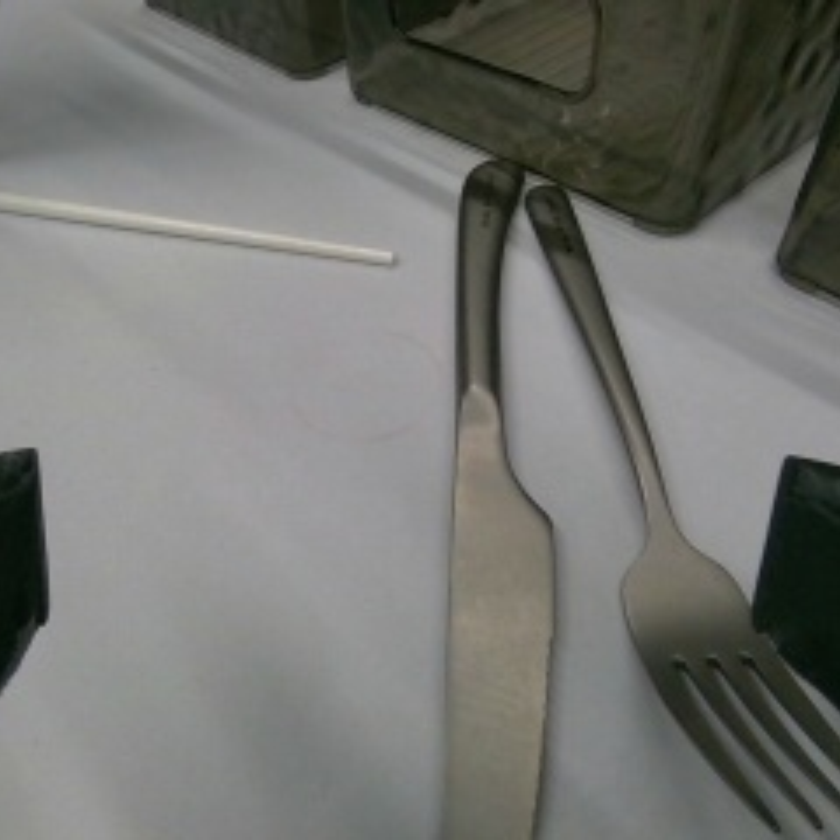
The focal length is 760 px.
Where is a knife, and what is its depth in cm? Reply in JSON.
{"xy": [498, 638], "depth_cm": 14.5}
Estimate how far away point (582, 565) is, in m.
0.154
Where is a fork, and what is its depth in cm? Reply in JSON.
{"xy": [712, 659], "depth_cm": 13.8}
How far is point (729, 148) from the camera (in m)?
0.206
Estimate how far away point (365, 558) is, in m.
0.163
